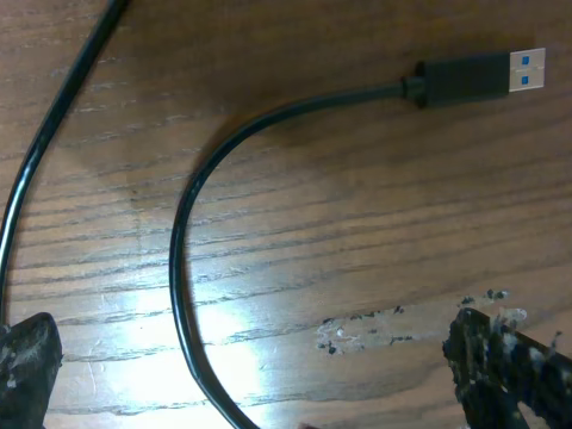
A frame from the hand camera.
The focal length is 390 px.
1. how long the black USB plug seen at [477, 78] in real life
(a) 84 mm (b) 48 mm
b
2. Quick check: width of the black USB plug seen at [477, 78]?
13 mm
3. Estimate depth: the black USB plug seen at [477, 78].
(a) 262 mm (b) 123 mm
b
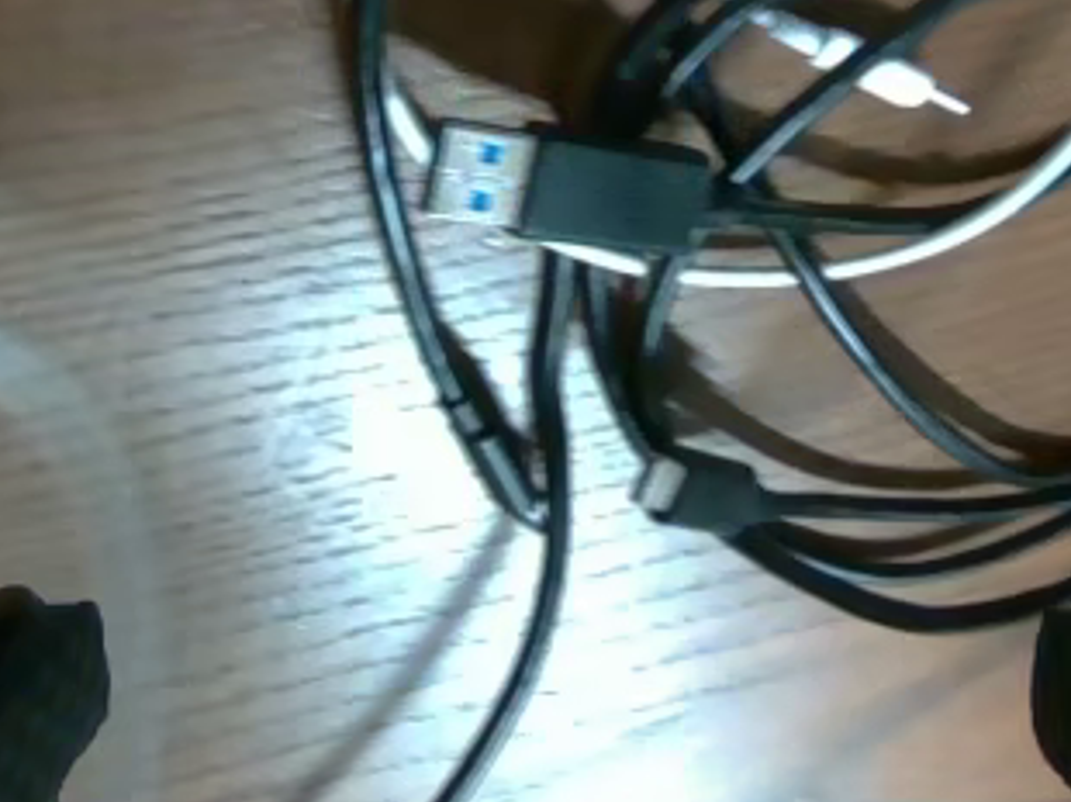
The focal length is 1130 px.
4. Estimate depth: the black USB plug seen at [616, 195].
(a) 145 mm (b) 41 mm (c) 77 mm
a
